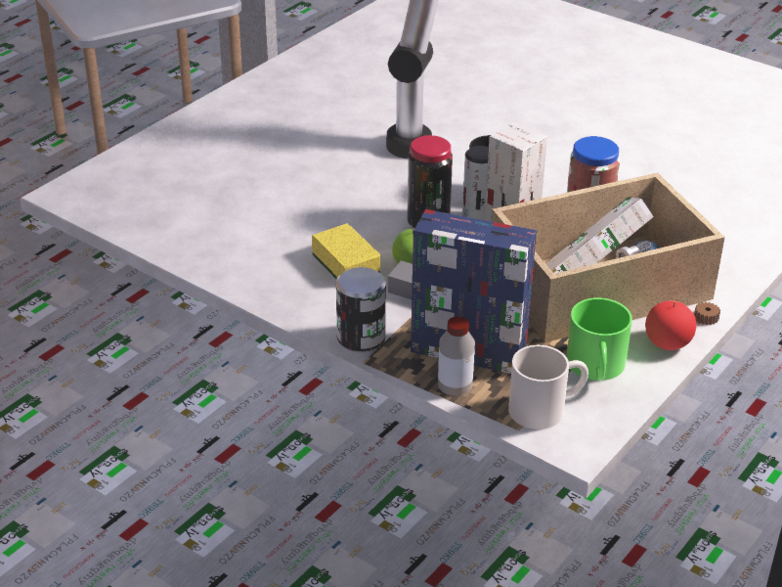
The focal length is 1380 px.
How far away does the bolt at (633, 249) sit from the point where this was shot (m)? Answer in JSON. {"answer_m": 2.1}
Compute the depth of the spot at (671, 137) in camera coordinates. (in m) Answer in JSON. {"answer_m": 2.6}
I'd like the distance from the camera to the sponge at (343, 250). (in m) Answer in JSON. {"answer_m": 2.2}
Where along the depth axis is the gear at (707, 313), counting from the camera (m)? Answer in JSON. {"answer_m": 2.1}
